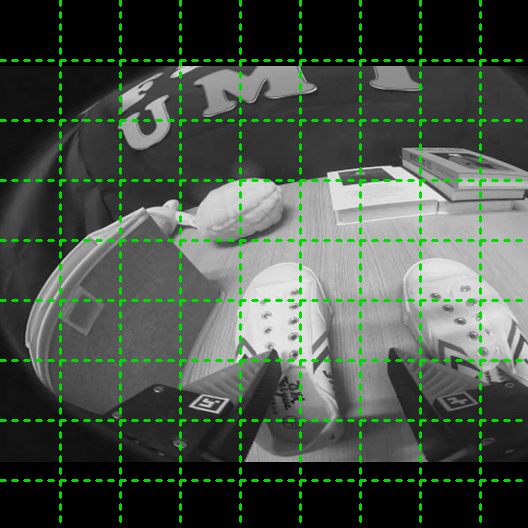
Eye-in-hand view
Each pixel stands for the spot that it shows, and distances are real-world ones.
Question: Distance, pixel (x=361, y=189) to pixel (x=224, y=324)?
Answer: 34.5 centimetres

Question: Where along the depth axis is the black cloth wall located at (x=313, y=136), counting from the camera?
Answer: 62.3 centimetres

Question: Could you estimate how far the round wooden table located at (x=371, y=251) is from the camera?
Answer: 27.8 centimetres

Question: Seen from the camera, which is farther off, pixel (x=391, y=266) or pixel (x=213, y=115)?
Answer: Pixel (x=213, y=115)

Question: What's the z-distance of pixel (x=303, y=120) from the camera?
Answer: 59.0 centimetres

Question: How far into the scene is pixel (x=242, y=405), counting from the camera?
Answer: 8.2 centimetres

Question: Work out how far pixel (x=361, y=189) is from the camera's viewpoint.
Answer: 38.4 centimetres

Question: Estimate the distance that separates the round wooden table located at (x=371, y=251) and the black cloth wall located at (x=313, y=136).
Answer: 55.6 centimetres

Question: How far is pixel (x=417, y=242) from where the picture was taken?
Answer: 25.6 centimetres

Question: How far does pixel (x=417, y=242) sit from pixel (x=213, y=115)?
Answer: 75.8 centimetres

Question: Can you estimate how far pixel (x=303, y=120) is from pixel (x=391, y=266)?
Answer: 61.8 centimetres

